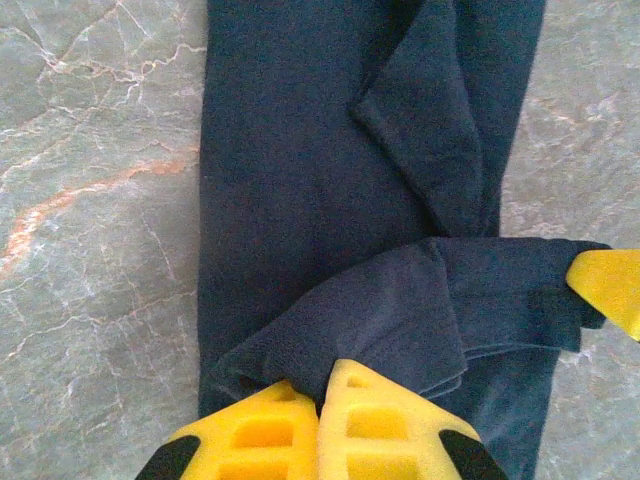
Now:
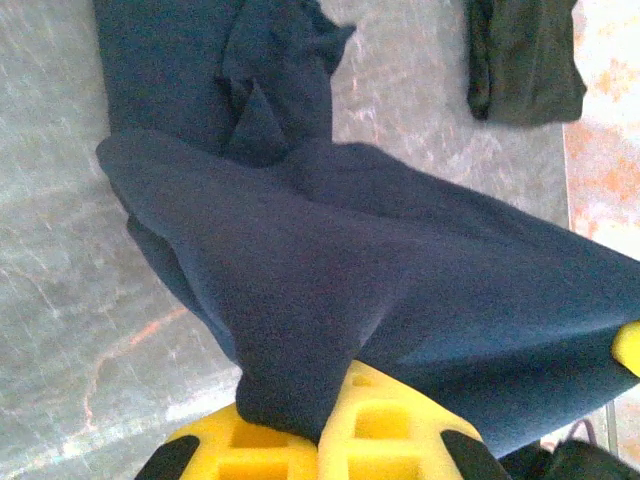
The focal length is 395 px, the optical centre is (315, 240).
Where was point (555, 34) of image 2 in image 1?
out of view
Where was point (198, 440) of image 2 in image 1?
on the gripper
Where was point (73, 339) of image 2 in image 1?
out of view
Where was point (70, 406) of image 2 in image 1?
out of view
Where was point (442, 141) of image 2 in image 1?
out of view
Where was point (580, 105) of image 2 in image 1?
out of view
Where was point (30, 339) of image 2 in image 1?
out of view
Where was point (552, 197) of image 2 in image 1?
out of view
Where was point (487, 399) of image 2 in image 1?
moved
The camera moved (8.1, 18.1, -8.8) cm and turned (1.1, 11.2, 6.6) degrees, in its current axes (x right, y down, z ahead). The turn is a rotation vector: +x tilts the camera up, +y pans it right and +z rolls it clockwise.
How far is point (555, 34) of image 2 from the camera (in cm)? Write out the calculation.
In image 1: out of view, so can't triangulate
Depth ≈ 47.1 cm
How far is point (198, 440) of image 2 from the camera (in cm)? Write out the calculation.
In image 1: it moves with the camera, so can't triangulate
Depth ≈ 6.2 cm
